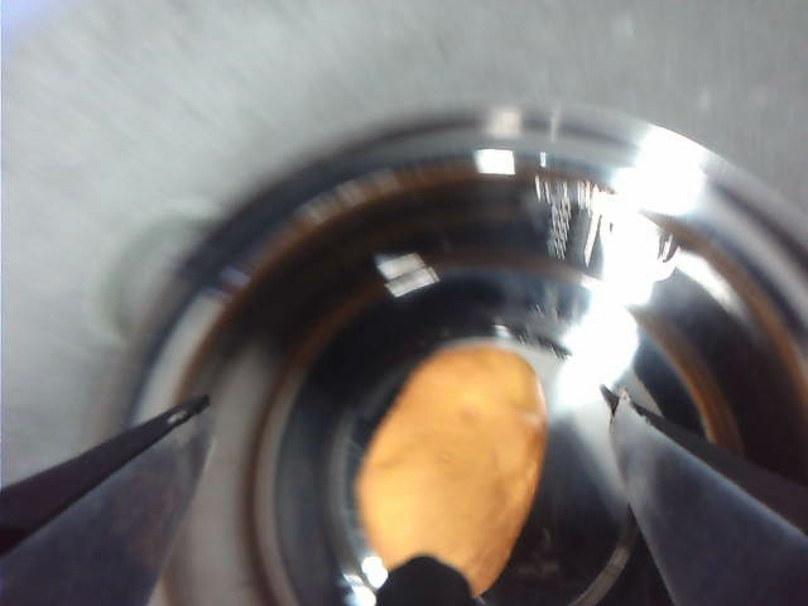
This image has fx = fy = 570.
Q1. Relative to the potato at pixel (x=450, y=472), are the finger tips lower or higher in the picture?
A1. higher

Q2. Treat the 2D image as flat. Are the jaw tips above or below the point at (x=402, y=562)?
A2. above

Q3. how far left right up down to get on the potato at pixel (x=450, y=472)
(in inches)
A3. 0.5 in to the right, 1.7 in down

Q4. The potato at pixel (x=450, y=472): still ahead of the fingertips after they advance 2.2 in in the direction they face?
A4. no

